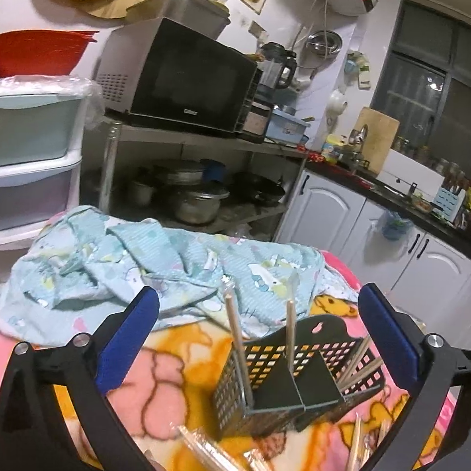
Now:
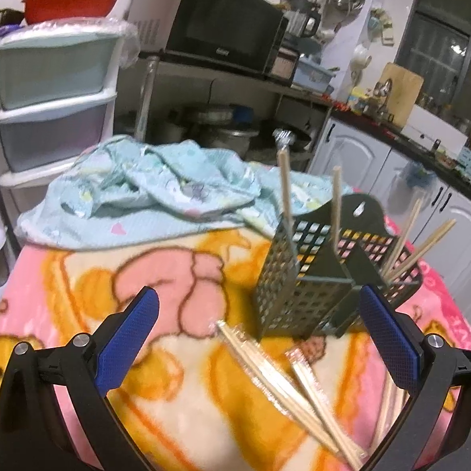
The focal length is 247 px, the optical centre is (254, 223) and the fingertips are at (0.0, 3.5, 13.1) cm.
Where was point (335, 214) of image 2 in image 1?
[289, 337]
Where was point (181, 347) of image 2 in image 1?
[146, 448]
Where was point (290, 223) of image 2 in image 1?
[241, 349]
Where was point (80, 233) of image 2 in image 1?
[44, 329]
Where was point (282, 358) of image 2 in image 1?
[241, 456]
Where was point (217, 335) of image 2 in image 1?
[178, 438]
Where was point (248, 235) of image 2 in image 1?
[209, 329]
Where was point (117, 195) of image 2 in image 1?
[76, 291]
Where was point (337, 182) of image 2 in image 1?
[291, 311]
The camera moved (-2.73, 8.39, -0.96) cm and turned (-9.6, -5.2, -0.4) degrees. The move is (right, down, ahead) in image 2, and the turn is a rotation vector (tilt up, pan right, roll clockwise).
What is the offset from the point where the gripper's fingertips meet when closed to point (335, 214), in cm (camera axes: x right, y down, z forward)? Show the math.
Same point in image 1: (289, 337)
Lens distortion: too large to triangulate
Depth: about 23.5 cm
Right of the camera: about 7.9 cm
Down from the camera: about -0.9 cm
Offset = (right, down, depth) - fingertips = (7.9, -0.9, 23.5) - (0.0, 3.5, 13.1) = (7.9, -4.4, 10.4) cm
Between the fingers? no
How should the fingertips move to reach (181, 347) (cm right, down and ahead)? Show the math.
Same point in image 1: (146, 448)
Lens distortion: too large to triangulate
Depth: about 21.4 cm
Right of the camera: about -7.2 cm
Down from the camera: about 12.3 cm
Offset = (right, down, depth) - fingertips = (-7.2, 12.3, 21.4) - (0.0, 3.5, 13.1) = (-7.2, 8.8, 8.3) cm
Between the fingers? no
